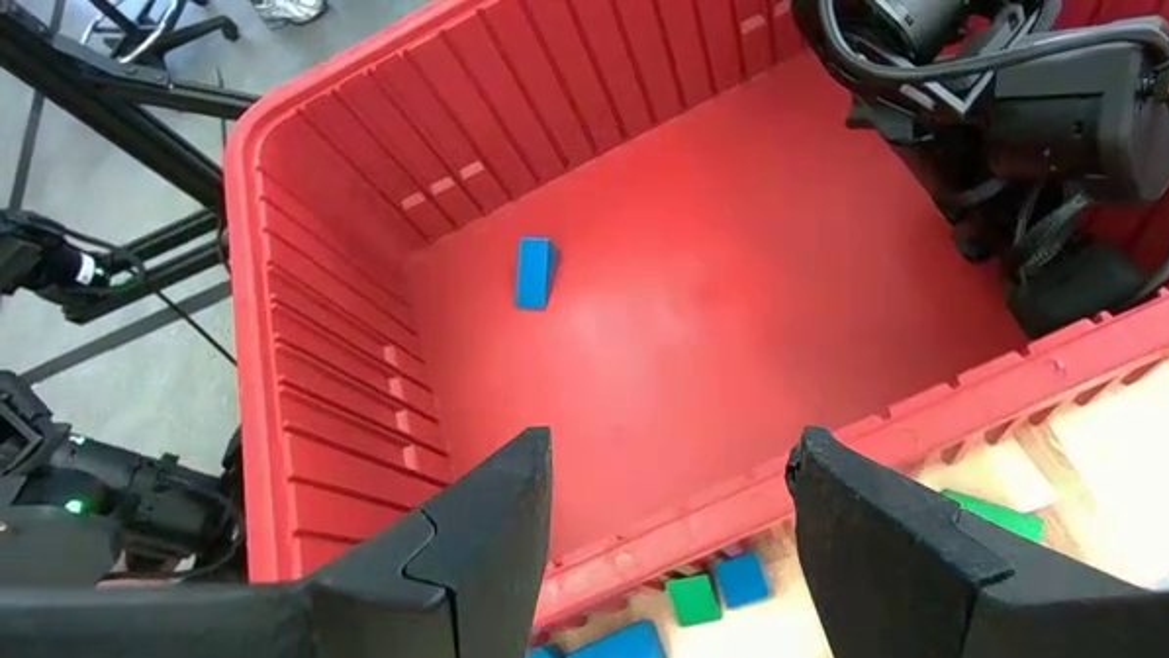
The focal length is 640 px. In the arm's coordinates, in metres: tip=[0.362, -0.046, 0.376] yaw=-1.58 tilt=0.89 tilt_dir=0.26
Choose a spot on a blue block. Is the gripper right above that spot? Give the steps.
Blue block: pixel (741, 570)
Going straight down, the gripper lands at: (817, 627)
Offset right in the image ≈ -0.044 m
Offset up in the image ≈ 0.035 m
Image right, in the arm's axes = (cos(yaw), sin(yaw)) = (cos(-1.58), sin(-1.58)) = (-0.009, -1.000)
Image up, in the arm's axes = (-sin(yaw), cos(yaw)) = (1.000, -0.009)
Move = offset right × image right + offset up × image up = -0.044 × (-0.009, -1.000) + 0.035 × (1.000, -0.009) = (0.035, 0.044) m
Goal = tip + move = (0.362, -0.046) + (0.035, 0.044) = (0.397, -0.002) m
Distance to move = √(0.035² + 0.044²) = 0.056 m
Lined up (within 0.02 m)? 0.056 ≥ 0.02, so no
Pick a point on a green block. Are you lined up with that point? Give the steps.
Green block: pixel (690, 590)
Going straight down, the gripper lands at: (817, 627)
Offset right in the image ≈ -0.080 m
Offset up in the image ≈ 0.023 m
Image right, in the arm's axes = (cos(yaw), sin(yaw)) = (cos(-1.58), sin(-1.58)) = (-0.009, -1.000)
Image up, in the arm's axes = (-sin(yaw), cos(yaw)) = (1.000, -0.009)
Move = offset right × image right + offset up × image up = -0.080 × (-0.009, -1.000) + 0.023 × (1.000, -0.009) = (0.024, 0.080) m
Goal = tip + move = (0.362, -0.046) + (0.024, 0.080) = (0.386, 0.034) m
Distance to move = √(0.024² + 0.080²) = 0.084 m
Lined up (within 0.02 m)? 0.084 ≥ 0.02, so no
